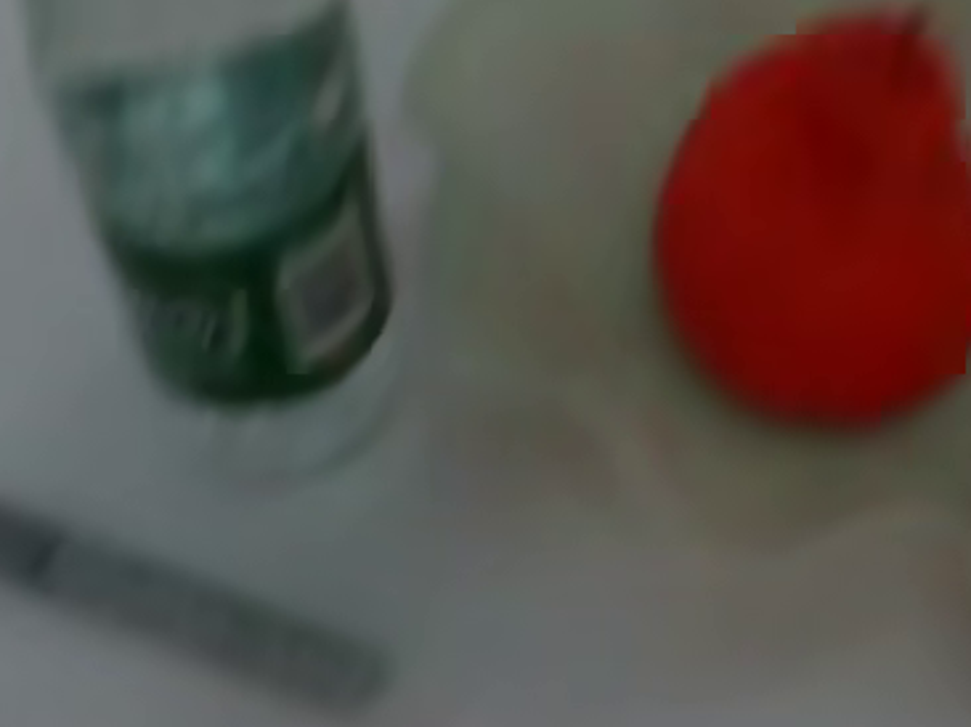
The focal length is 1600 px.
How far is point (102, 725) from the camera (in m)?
0.36
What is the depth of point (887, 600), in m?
0.37
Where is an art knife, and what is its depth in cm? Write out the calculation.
Position in the image: (149, 598)
Edges: (141, 631), (169, 560)
Size in the image = sqrt((169 - 141)^2 + (631 - 560)^2) = 76 px
True size ≈ 1.8 cm
Depth = focal length * true size / size in the image = 1600 * 1.8 / 76 = 37.9 cm
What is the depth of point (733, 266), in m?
0.36
